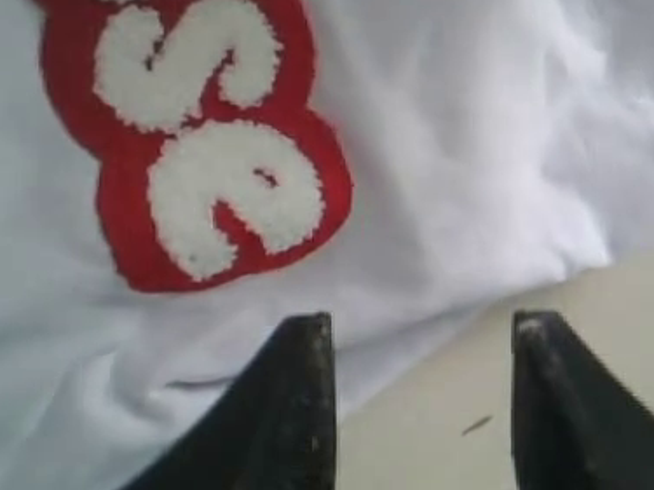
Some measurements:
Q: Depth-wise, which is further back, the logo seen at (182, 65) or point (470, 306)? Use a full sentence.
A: In this photo, of the logo seen at (182, 65) and point (470, 306), the more distant one is point (470, 306).
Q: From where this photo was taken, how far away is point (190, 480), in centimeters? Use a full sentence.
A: Point (190, 480) appears at a camera distance of 8 cm.
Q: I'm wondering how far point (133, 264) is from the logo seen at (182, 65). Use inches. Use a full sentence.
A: Measured point to point, the logo seen at (182, 65) and point (133, 264) are 2 in apart.
